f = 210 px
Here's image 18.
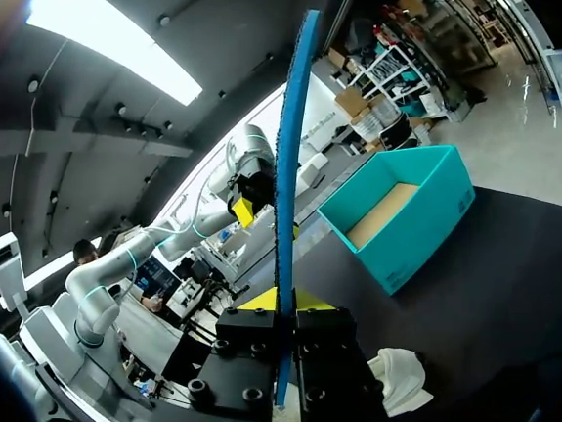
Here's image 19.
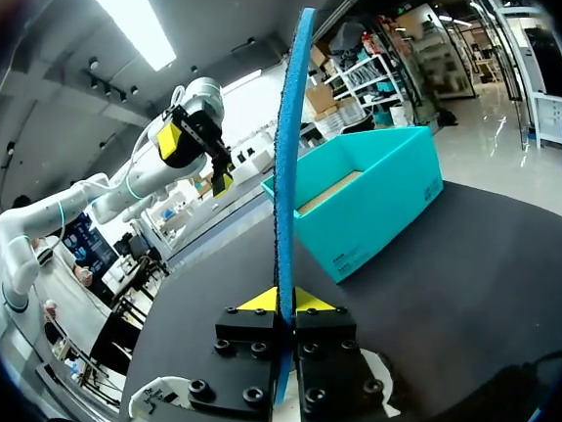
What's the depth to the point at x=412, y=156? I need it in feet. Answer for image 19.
approximately 0.9ft
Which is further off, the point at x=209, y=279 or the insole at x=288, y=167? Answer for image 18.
the point at x=209, y=279
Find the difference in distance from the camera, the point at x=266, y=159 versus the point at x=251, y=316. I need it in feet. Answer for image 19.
approximately 6.5ft
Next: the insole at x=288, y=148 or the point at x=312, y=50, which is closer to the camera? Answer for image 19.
the insole at x=288, y=148
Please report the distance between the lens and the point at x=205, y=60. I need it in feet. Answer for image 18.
approximately 8.8ft
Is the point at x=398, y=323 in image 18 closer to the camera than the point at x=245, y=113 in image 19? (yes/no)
yes
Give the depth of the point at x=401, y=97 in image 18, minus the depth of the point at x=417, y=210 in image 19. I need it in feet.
8.2ft
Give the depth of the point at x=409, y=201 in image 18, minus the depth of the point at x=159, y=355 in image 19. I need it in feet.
-0.2ft
